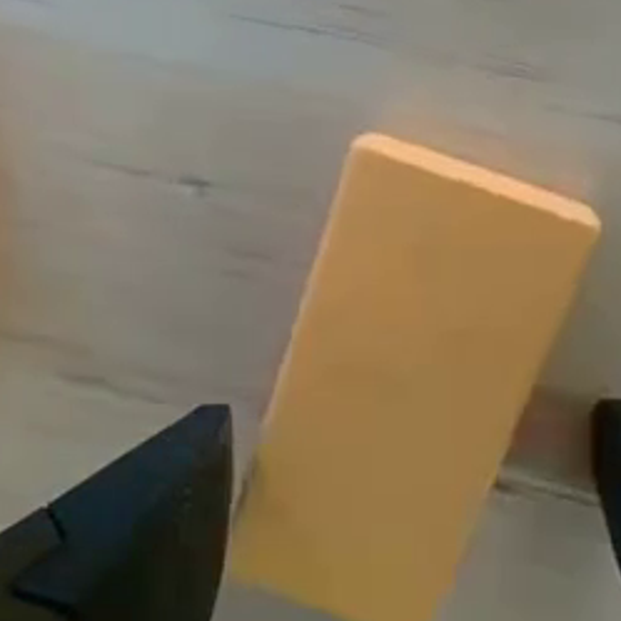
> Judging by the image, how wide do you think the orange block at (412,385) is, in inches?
The physical width of the orange block at (412,385) comes out to 1.1 in.
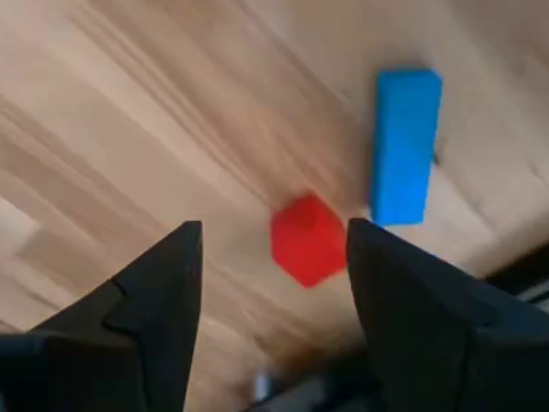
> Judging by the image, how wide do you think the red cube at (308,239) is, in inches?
The physical width of the red cube at (308,239) comes out to 1.7 in.
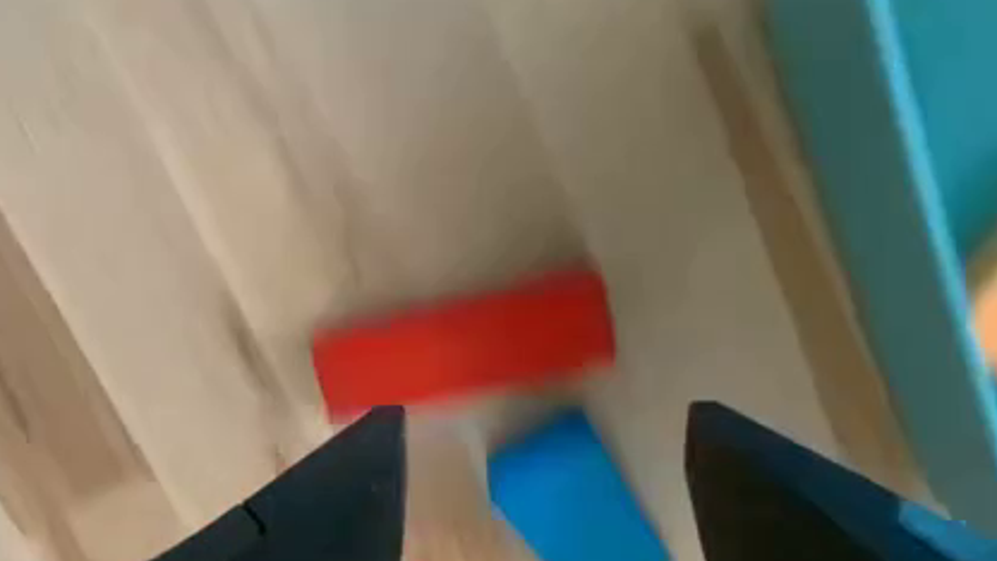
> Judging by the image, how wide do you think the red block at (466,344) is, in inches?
The physical width of the red block at (466,344) comes out to 1.0 in.
